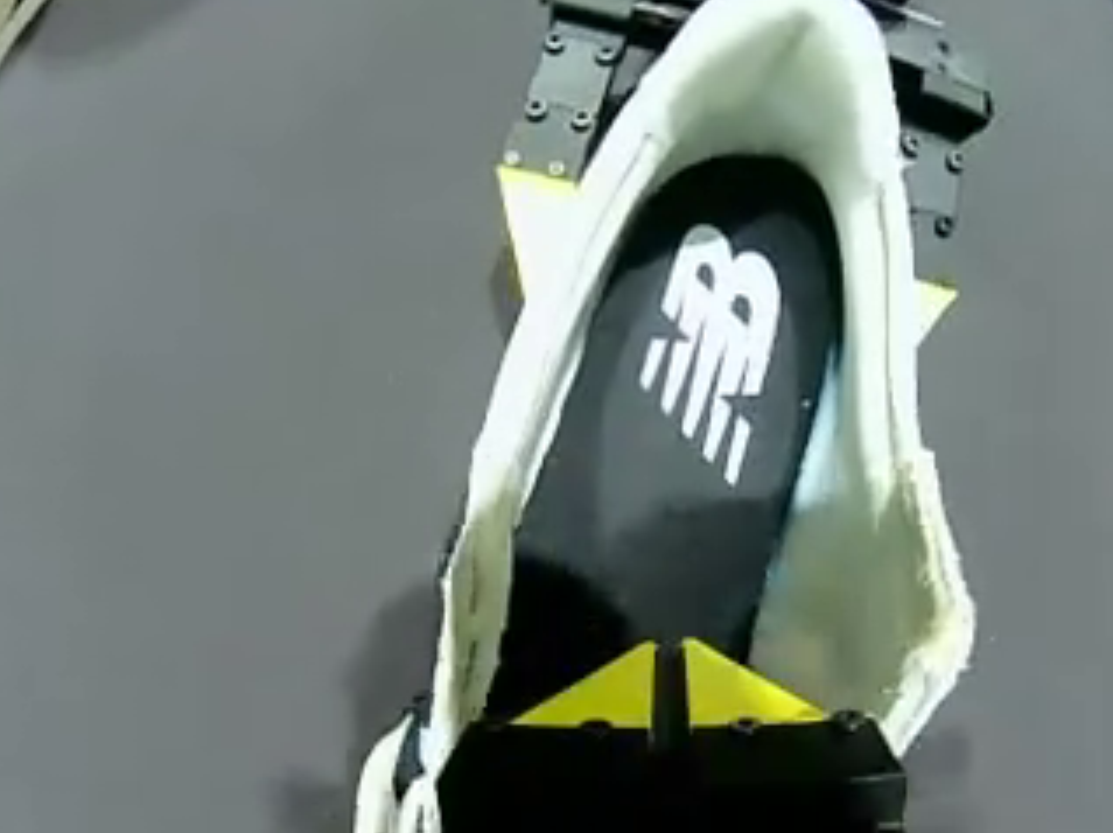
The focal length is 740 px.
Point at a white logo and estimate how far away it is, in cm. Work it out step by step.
Position in the image: (719, 299)
Edge pixels: (652, 340), (764, 367)
Apparent span = √((764 - 652)² + (367 - 340)²) = 115 px
Physical span ≈ 2.7 cm
Depth = focal length · physical span / apparent span = 740 · 2.7 / 115 = 17.4 cm
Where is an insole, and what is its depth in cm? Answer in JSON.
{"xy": [649, 526], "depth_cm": 16.5}
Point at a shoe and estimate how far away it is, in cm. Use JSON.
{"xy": [698, 467], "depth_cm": 16.9}
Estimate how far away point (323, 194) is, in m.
0.231
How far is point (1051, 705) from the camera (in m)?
0.190
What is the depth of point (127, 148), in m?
0.233
